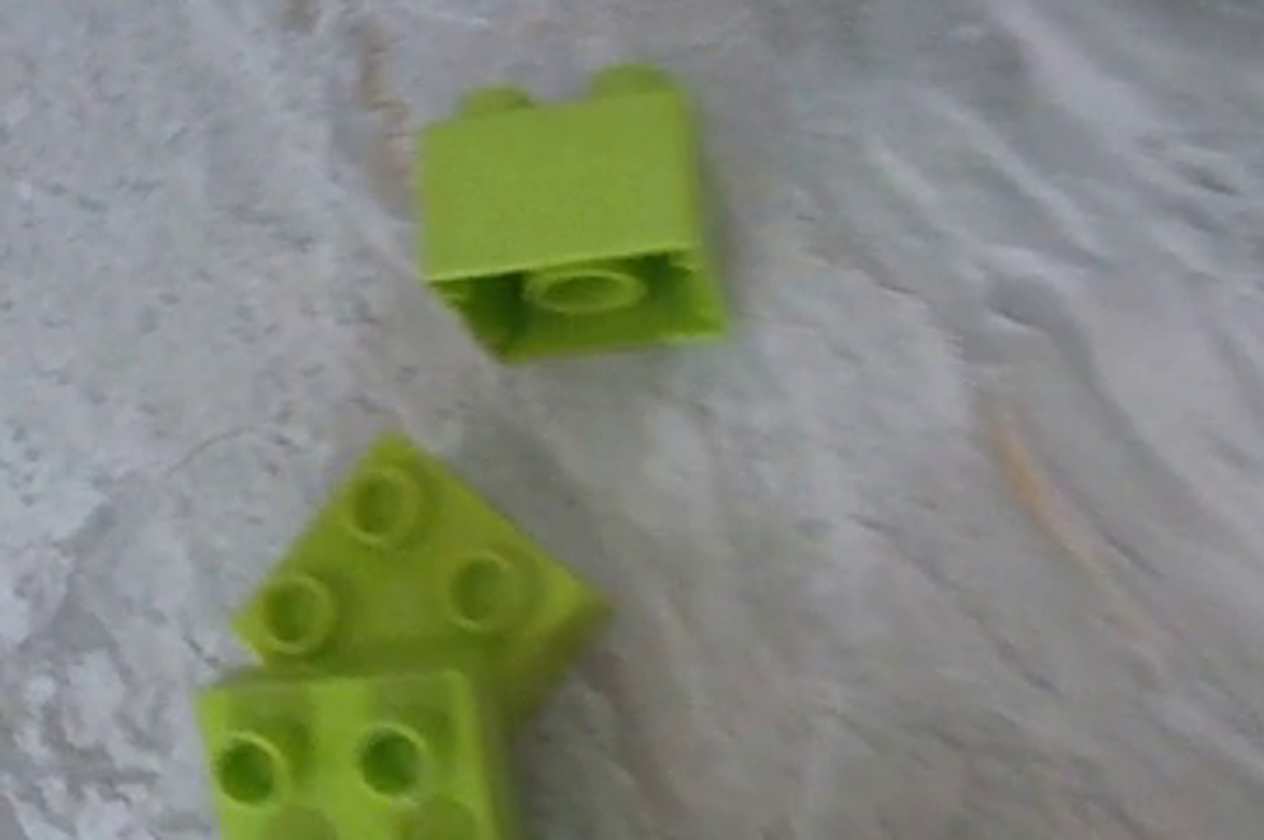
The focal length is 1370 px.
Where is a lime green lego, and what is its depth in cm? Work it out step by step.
Position in the image: (568, 243)
Endpoints: (424, 244), (700, 195)
Apparent size = sqrt((700 - 424)^2 + (244 - 195)^2) = 280 px
Physical size ≈ 3.1 cm
Depth = focal length * physical size / apparent size = 1370 * 3.1 / 280 = 15.2 cm
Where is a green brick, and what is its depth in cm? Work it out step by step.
Position in the image: (404, 568)
Endpoints: (308, 526), (531, 708)
Apparent size = sqrt((531 - 308)^2 + (708 - 526)^2) = 288 px
Physical size ≈ 3.5 cm
Depth = focal length * physical size / apparent size = 1370 * 3.5 / 288 = 16.6 cm
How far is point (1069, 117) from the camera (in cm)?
17.1
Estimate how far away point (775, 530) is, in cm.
17.0
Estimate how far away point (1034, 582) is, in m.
0.162
